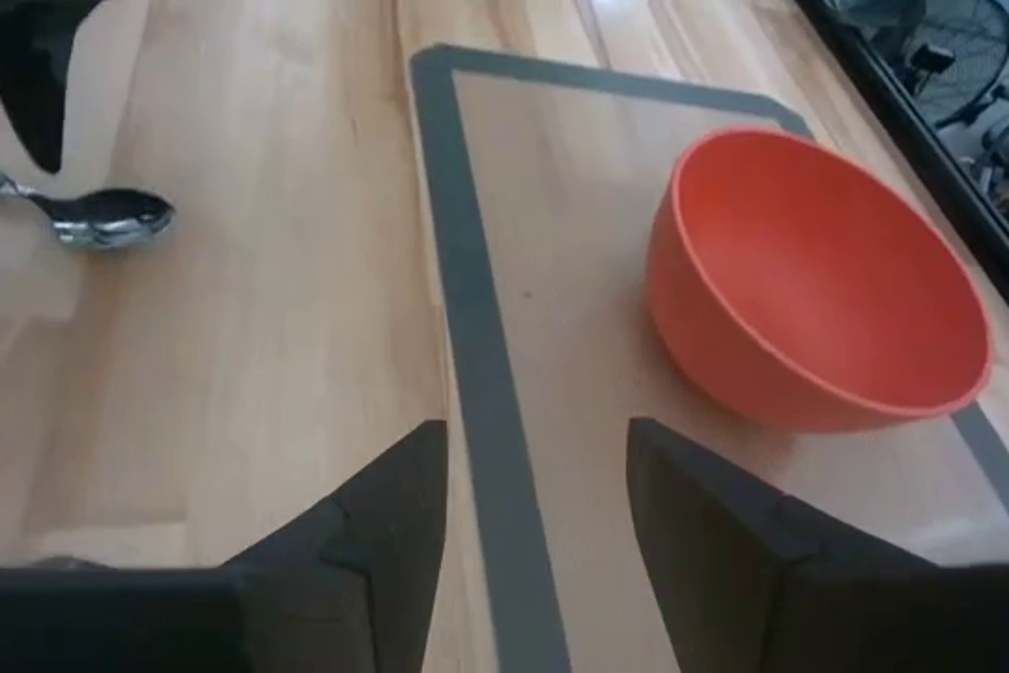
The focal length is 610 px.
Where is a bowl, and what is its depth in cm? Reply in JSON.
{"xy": [817, 309], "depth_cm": 31.3}
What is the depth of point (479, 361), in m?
0.263
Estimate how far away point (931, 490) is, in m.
0.293
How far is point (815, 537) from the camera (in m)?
0.064
